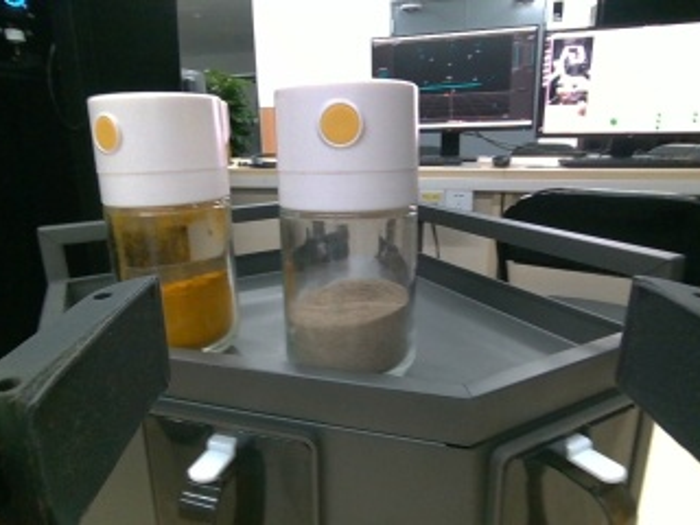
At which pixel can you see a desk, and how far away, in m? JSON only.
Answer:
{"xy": [521, 178], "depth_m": 1.456}

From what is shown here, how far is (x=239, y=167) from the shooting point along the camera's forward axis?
1.751 metres

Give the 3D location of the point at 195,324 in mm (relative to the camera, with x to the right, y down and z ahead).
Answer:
(-77, 31, 237)

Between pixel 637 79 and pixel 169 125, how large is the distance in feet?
5.735

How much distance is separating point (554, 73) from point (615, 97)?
0.213m

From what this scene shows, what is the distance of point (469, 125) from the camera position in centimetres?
179.8

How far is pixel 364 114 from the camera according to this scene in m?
0.191

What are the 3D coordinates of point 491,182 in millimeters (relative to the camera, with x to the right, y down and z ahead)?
(439, -249, 1486)

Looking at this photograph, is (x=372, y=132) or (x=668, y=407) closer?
(x=668, y=407)

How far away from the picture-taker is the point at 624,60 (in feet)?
5.051

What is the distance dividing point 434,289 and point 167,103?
9.11 inches

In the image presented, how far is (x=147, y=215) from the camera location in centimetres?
21.9

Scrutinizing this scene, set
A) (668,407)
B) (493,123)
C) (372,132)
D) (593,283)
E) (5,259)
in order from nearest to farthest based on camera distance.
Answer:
(668,407), (372,132), (593,283), (5,259), (493,123)

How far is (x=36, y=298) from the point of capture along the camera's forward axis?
58.43 inches

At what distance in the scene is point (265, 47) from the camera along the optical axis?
3838 millimetres

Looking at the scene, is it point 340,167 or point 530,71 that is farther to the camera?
point 530,71

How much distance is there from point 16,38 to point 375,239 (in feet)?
5.372

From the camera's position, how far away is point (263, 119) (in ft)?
12.621
